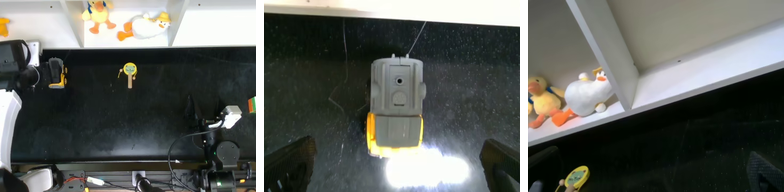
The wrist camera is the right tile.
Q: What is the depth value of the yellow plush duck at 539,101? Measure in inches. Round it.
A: That's 17 in.
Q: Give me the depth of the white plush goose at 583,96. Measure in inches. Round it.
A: The camera is 13 in from the white plush goose at 583,96.
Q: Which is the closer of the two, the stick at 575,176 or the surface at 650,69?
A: I'd say the stick at 575,176.
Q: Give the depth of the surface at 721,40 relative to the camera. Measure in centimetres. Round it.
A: Looks like 46 cm.
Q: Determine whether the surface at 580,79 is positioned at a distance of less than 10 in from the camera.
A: No.
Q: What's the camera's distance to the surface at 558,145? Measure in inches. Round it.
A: Estimated at 19 in.
